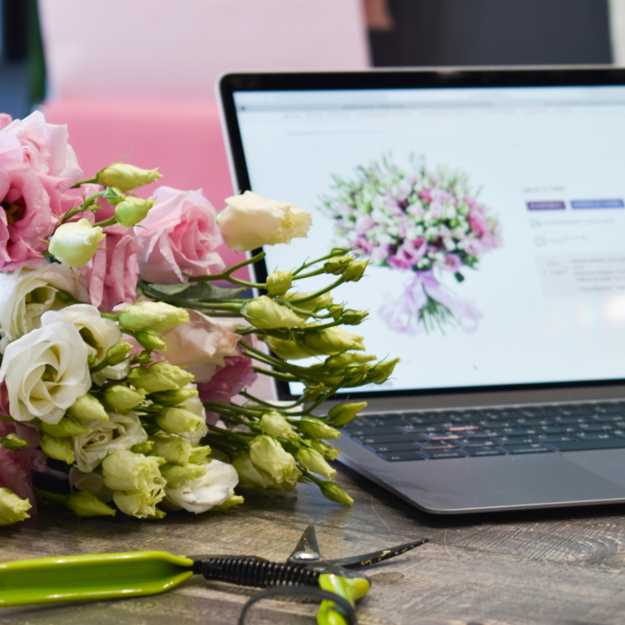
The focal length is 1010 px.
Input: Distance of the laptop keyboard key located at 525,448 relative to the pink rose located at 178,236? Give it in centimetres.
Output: 19.7 cm
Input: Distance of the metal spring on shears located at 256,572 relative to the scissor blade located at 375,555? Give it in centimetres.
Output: 4.9 cm
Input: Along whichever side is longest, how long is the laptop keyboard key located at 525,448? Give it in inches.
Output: 0.9 in
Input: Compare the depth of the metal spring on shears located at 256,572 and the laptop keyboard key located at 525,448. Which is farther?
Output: The laptop keyboard key
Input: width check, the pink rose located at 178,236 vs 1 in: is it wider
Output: Yes
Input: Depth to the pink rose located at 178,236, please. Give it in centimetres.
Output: 43.3 cm
